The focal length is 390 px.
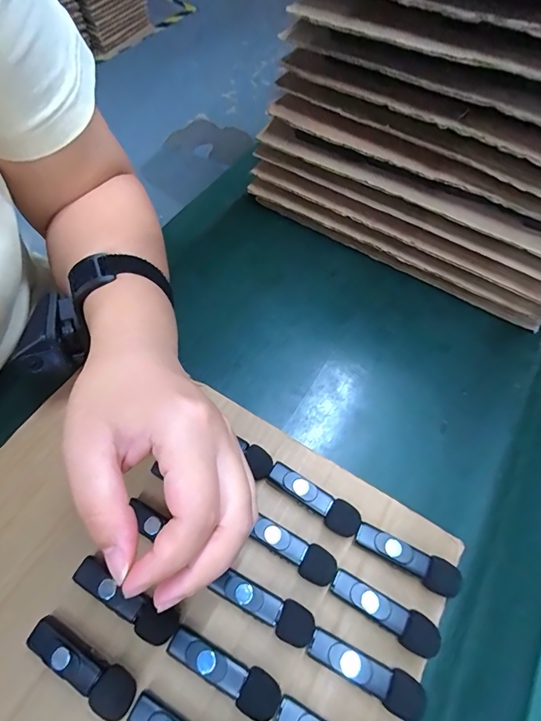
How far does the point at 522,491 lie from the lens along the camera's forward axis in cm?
27.4

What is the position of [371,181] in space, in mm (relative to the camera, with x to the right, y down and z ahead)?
(85, -150, 324)

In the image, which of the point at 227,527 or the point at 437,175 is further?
the point at 437,175

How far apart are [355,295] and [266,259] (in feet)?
0.301

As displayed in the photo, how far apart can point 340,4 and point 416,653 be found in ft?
1.345

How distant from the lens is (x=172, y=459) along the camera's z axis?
15.7 cm

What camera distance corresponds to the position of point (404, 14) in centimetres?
24.5

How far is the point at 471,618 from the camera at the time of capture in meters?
0.241

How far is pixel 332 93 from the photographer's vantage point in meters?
0.299

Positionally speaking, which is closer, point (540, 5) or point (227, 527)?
point (227, 527)

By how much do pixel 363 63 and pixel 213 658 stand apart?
386 mm

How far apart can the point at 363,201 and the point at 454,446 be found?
21.6 cm

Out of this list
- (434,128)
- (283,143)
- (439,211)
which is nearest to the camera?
(434,128)

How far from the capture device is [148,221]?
32.0cm

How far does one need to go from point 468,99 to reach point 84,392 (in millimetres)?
294

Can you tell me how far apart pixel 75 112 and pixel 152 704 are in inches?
13.71

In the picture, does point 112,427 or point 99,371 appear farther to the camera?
point 99,371

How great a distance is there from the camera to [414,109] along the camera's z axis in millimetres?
274

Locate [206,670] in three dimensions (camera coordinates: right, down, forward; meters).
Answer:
(-0.034, 0.164, 0.204)

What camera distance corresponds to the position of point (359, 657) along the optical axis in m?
0.211

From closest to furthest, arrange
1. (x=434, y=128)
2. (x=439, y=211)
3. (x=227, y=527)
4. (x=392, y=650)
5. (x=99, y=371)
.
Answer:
(x=227, y=527), (x=99, y=371), (x=392, y=650), (x=434, y=128), (x=439, y=211)

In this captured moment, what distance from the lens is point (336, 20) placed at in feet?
0.835

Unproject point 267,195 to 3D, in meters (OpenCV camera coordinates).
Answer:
(-0.003, -0.163, 0.383)
